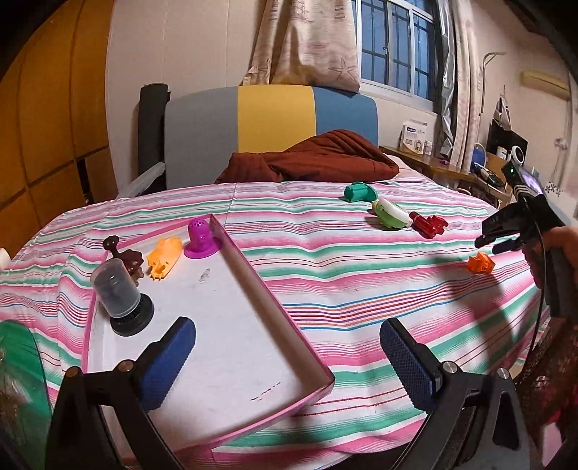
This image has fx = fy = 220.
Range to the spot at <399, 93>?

Around 1202 mm.

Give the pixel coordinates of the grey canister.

<119, 293>

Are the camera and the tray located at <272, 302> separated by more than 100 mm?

Yes.

